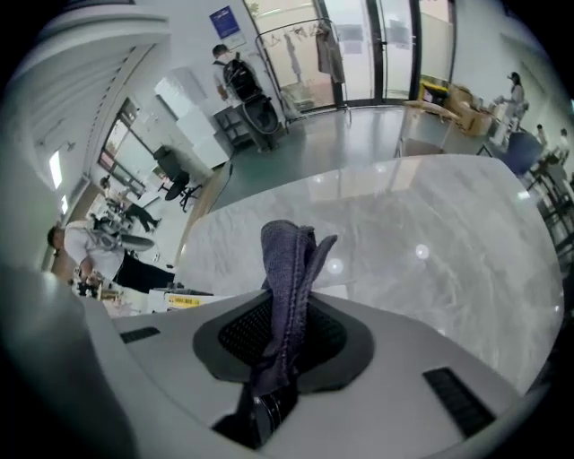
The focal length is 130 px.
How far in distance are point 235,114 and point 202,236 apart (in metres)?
2.333

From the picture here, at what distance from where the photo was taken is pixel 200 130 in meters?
1.545

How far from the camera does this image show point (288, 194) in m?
0.285

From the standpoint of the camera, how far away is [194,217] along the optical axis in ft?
6.215

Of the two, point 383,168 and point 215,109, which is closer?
point 383,168

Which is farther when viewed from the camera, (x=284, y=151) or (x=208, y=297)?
(x=284, y=151)

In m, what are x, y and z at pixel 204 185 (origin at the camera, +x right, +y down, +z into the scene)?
(-1.589, -0.768, 2.308)

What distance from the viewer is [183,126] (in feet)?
4.732

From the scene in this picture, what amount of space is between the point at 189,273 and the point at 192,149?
2419 mm

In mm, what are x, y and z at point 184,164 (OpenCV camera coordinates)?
(-1900, -1123, 2036)

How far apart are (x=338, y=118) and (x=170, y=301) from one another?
2.579 meters

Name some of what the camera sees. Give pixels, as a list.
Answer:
- dark cloth [287,278]

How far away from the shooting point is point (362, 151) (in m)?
1.295

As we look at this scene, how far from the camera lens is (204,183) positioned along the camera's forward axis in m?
2.363

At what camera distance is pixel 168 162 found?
1817 mm

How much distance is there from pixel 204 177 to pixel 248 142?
1089 mm

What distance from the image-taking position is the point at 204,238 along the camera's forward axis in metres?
0.305

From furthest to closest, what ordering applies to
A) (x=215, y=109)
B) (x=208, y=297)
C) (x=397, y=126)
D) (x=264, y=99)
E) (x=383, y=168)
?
(x=215, y=109), (x=397, y=126), (x=264, y=99), (x=383, y=168), (x=208, y=297)
